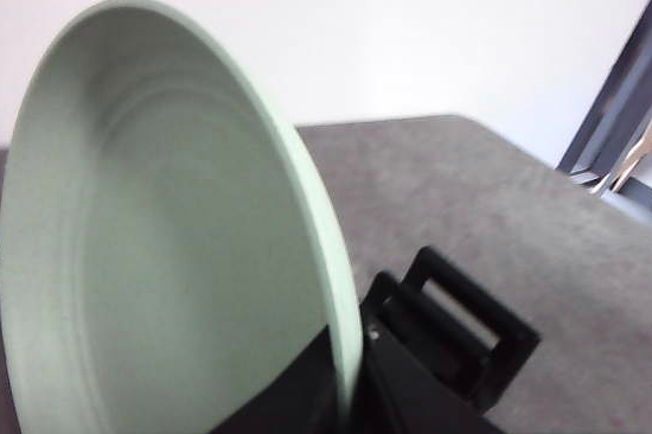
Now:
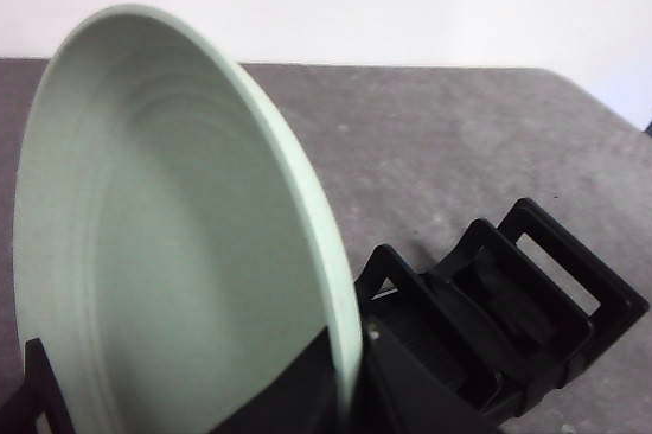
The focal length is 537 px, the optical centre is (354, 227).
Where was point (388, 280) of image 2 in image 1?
hidden
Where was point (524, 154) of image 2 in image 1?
[438, 198]
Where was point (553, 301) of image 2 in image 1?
[455, 342]
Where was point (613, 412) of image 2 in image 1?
out of view
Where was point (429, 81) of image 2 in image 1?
[346, 135]
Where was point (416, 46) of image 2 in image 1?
[331, 104]
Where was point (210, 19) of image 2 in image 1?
hidden
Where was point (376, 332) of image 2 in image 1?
on the gripper
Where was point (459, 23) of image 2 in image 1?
[369, 80]
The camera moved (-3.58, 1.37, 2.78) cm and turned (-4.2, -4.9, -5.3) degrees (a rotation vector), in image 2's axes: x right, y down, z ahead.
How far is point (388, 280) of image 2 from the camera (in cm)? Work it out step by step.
Same point in image 1: hidden, so can't triangulate
Depth ≈ 35.2 cm
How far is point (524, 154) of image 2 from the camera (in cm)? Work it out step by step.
Same point in image 1: (438, 198)
Lens distortion: small
With the camera's turn undone = (438, 198) rotated by (4.2, 4.9, 5.3) degrees = (491, 168)
Parallax in x = 491 - 524 = -33 px
Pixels from centre = 491 - 354 = 137 px
Depth = (focal length · move right - pixels from centre · move ahead) / parallax = (537 · (-3.58) - 137 · 2.78) / (-33) = (-1922.46 - 380.86) / (-33) = -2303.32 / (-33) = 69.8 cm
